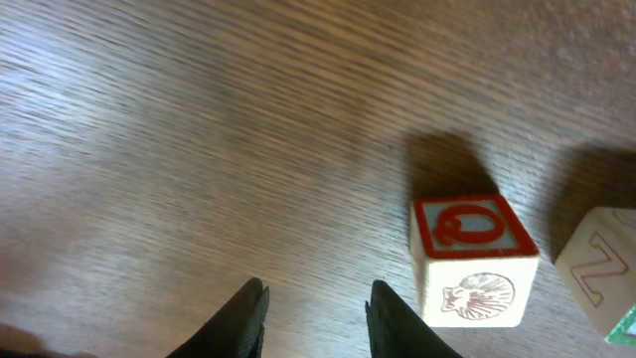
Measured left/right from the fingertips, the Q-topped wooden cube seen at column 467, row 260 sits 4.3 cm right.
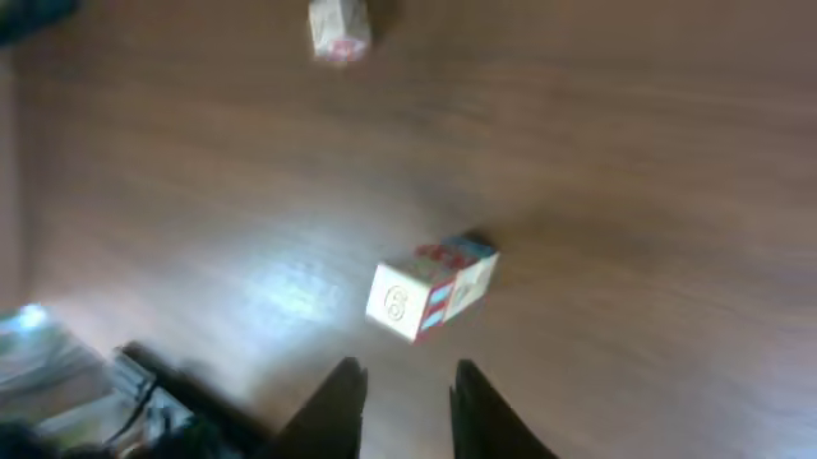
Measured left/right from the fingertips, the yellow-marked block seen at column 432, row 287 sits 1.2 cm right.
